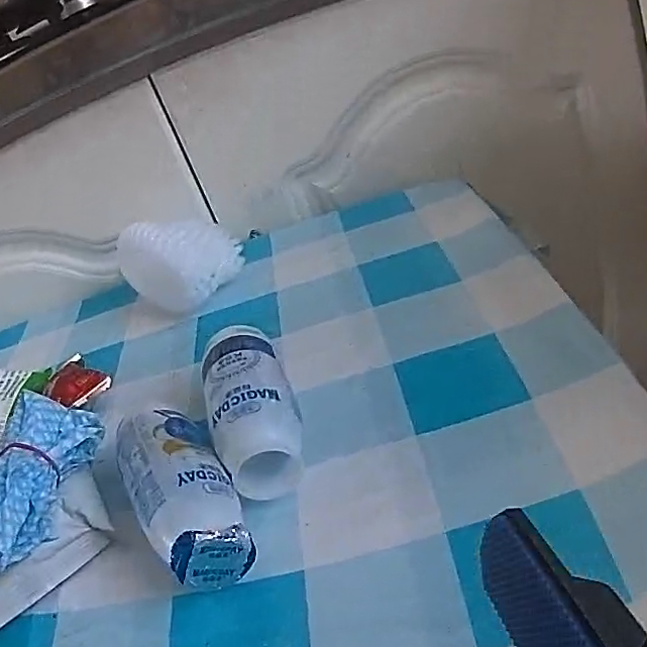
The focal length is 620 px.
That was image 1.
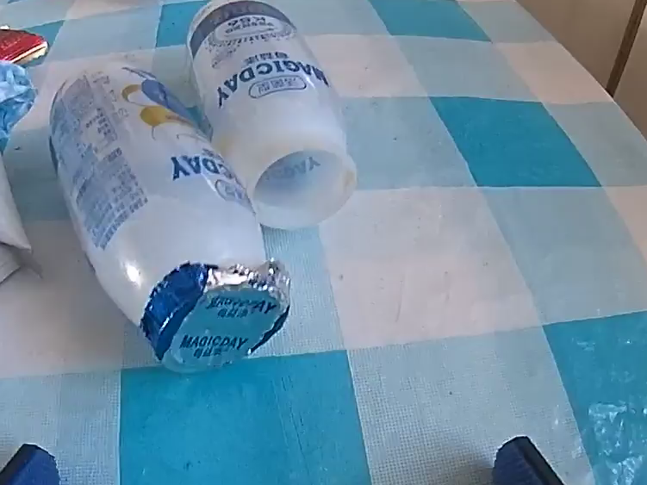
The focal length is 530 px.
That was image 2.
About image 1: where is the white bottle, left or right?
left
